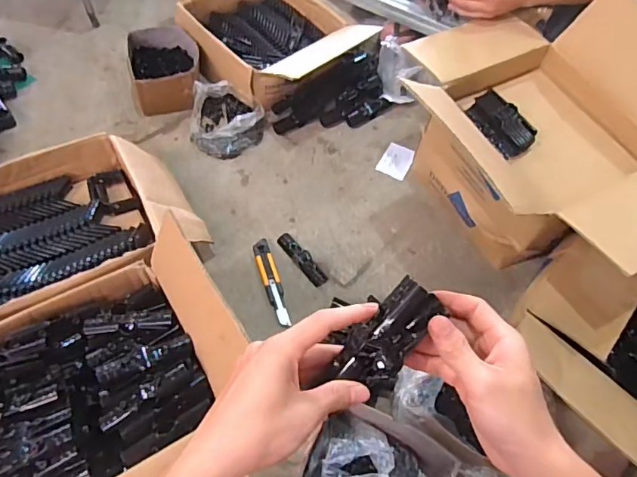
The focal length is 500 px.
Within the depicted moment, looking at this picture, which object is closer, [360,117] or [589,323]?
[589,323]

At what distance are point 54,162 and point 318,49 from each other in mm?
596

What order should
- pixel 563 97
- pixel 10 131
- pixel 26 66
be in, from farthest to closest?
pixel 26 66 > pixel 10 131 > pixel 563 97

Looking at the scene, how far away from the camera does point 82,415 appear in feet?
2.334

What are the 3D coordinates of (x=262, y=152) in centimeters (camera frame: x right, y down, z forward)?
(-12.7, -19.4, 113.7)

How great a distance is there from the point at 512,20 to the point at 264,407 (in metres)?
1.009

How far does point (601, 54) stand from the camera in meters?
0.927

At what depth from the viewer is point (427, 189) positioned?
1100 millimetres

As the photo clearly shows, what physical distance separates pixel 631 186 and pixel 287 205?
628 millimetres

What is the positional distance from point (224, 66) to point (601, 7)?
77.5 cm

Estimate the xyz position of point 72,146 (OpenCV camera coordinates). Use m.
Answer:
(-0.470, -0.175, 0.957)

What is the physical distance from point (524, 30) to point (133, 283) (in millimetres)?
897

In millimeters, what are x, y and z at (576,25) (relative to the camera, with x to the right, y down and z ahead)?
(488, -405, 951)

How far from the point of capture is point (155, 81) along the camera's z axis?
3.677 ft

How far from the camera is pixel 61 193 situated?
984 mm

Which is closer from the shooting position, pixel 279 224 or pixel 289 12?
pixel 279 224

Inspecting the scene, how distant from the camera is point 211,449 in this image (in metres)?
0.325

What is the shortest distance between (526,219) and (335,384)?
0.569m

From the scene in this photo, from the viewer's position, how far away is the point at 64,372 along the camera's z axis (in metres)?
0.744

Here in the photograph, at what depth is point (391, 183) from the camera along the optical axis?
1119 mm

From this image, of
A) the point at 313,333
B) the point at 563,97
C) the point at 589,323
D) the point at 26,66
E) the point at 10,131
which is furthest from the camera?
the point at 26,66

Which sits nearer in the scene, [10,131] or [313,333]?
[313,333]

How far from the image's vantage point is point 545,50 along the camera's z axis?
0.984 metres
